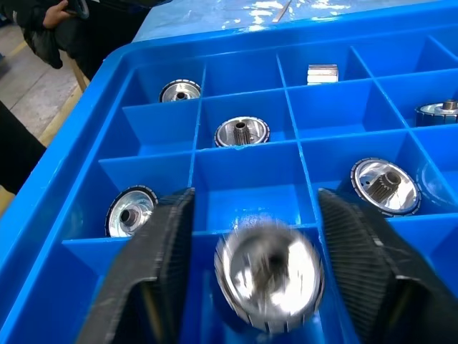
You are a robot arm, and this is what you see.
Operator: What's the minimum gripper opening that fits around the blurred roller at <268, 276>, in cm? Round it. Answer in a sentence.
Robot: The physical width of the blurred roller at <268, 276> comes out to 3 cm.
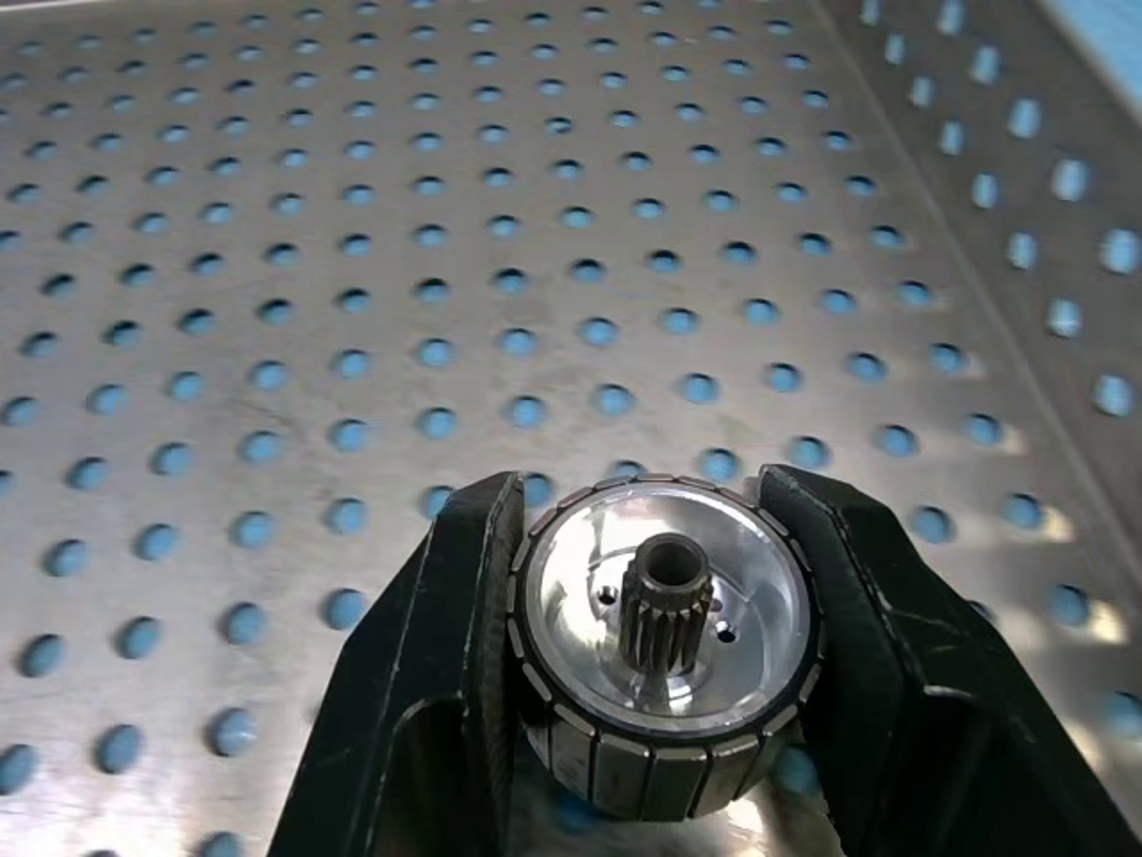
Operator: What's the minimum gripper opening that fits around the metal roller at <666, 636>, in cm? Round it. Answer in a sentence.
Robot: The physical width of the metal roller at <666, 636> comes out to 3 cm.
